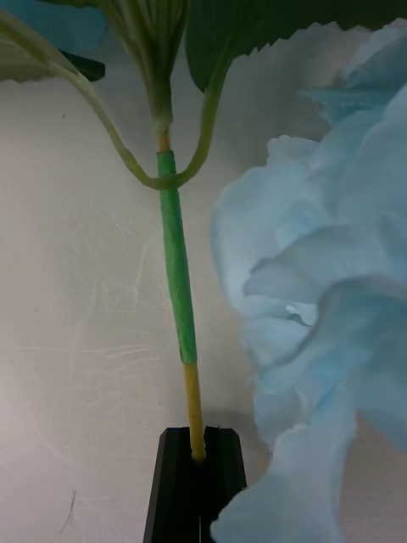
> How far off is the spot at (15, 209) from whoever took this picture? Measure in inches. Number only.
4.6
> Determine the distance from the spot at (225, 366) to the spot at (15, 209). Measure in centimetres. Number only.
9.1
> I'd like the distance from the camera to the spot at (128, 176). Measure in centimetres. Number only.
10.8
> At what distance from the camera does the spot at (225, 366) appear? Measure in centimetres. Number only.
10.8
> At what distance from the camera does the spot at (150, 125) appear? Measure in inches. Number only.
4.1
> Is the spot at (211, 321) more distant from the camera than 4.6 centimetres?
yes
